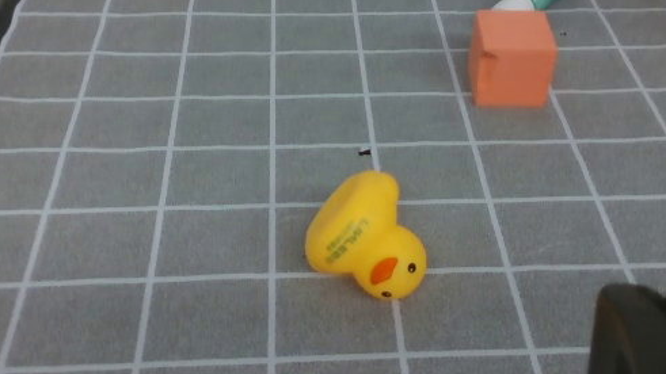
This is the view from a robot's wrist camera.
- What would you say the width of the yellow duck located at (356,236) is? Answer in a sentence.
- For the yellow duck located at (356,236), the width is 0.05 m.
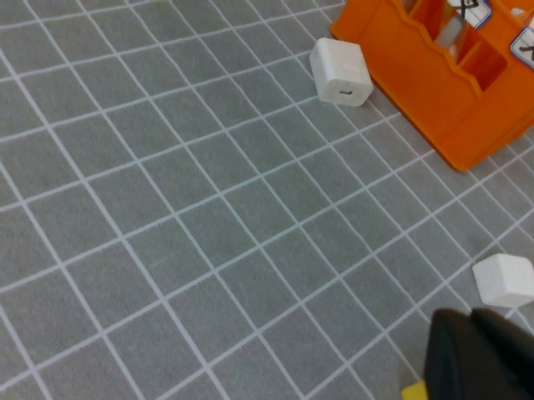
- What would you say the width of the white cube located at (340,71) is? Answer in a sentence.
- For the white cube located at (340,71), the width is 0.05 m.
